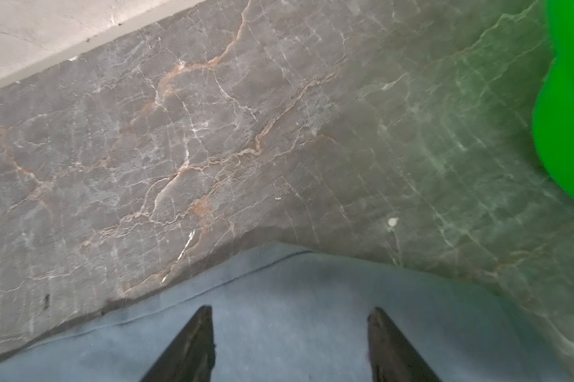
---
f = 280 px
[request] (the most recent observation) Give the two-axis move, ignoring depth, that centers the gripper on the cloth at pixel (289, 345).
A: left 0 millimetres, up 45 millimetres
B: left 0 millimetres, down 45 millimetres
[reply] B: left 0 millimetres, down 45 millimetres
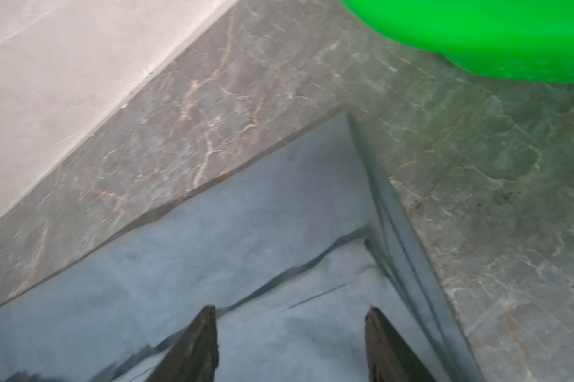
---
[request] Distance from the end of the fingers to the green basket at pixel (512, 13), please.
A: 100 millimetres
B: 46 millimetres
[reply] A: 100 millimetres
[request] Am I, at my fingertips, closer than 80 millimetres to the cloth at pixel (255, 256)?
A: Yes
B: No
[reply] B: No
